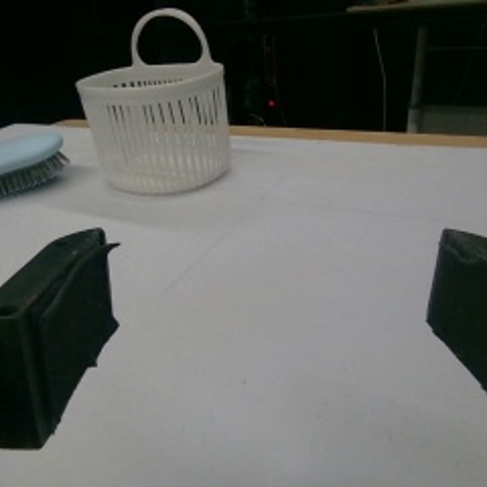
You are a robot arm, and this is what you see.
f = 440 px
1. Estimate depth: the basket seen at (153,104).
34.0 cm
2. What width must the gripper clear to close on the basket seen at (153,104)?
11.7 cm
